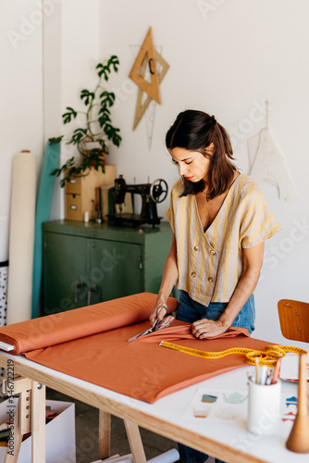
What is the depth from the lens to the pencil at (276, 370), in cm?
133.0
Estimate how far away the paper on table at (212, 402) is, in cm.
145.3
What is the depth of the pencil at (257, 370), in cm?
131.3
